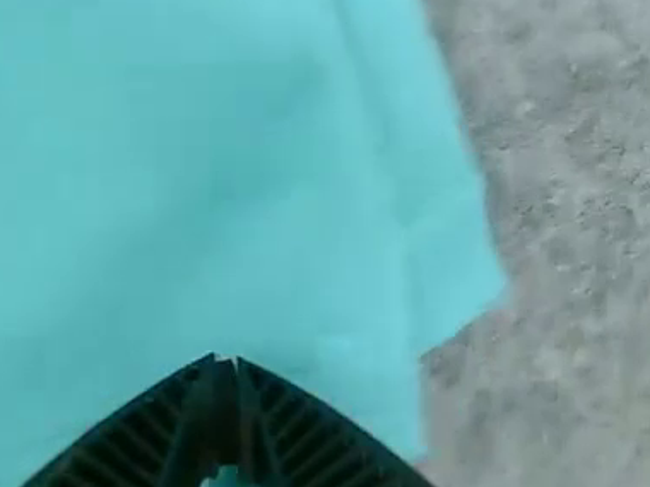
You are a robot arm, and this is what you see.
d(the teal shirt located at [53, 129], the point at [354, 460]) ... 86mm.
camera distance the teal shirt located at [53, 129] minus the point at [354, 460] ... 41mm.
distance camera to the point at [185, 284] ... 153mm.
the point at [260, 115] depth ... 147mm.
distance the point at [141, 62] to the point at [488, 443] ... 115mm.
